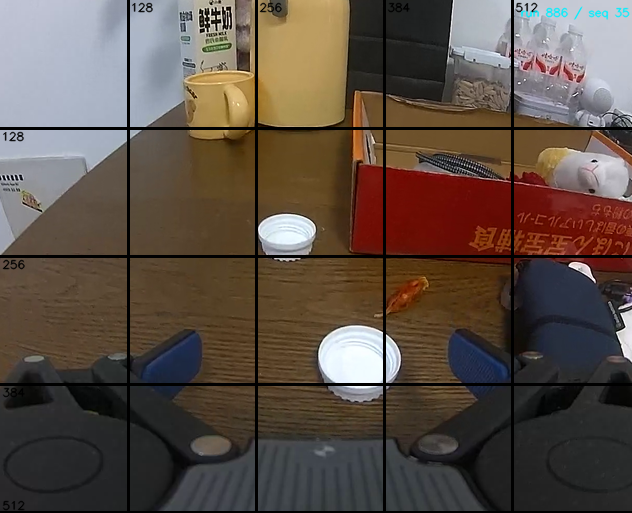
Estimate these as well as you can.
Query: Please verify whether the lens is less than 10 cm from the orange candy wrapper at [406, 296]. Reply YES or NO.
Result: NO.
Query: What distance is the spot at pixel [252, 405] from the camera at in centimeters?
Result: ~18.2 cm.
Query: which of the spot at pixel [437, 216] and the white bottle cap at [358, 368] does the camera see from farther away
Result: The spot at pixel [437, 216].
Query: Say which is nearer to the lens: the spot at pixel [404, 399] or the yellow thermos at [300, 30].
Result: The spot at pixel [404, 399].
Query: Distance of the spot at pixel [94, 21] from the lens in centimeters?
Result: ~64.4 cm.
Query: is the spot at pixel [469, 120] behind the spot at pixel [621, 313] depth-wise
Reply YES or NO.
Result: YES.
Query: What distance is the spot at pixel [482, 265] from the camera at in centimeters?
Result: ~27.6 cm.
